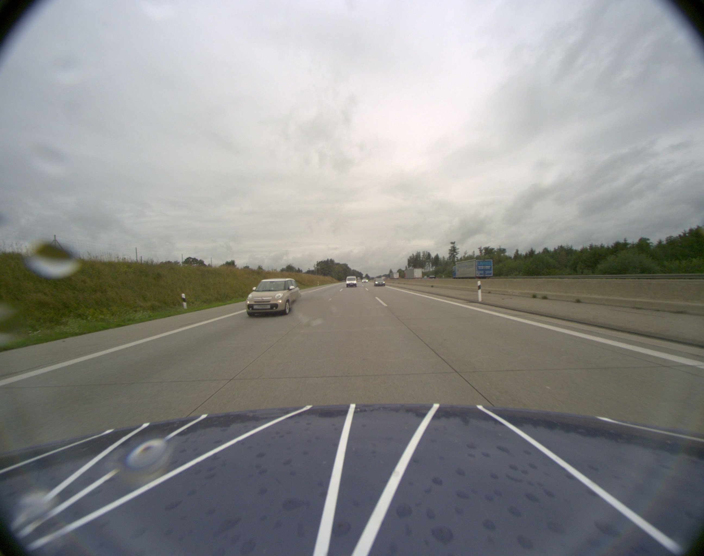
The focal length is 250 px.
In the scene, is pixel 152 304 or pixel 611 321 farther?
pixel 152 304

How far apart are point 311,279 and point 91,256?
63.3 m

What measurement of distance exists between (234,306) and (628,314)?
1879 centimetres

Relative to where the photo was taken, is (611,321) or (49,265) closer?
(611,321)

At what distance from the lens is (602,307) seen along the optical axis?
8676 millimetres

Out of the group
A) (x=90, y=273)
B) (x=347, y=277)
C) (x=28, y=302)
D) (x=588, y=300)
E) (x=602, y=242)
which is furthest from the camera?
(x=602, y=242)

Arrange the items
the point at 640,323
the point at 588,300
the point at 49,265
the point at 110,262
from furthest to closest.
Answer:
1. the point at 110,262
2. the point at 49,265
3. the point at 588,300
4. the point at 640,323

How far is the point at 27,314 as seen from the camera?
9.90m

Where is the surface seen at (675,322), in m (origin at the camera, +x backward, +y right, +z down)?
(-6.46, 8.42, 1.08)

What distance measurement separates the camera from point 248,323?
382 inches

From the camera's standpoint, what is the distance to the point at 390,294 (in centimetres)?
2212

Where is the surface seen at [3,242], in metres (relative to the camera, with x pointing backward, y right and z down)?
(-11.79, -16.67, -1.81)

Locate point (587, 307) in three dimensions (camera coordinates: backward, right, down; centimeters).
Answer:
(-905, 856, 100)

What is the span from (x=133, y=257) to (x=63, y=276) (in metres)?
5.97

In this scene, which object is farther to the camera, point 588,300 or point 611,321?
point 588,300

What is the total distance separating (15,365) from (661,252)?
84.1 m

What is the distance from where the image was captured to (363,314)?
1106 cm

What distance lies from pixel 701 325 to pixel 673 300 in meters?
1.15

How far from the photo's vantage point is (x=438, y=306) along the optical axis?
13.1 m

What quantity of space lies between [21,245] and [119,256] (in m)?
5.40

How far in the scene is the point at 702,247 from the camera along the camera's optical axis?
45167mm

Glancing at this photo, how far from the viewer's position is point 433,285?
27568 millimetres

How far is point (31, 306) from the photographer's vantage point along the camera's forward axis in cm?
1014
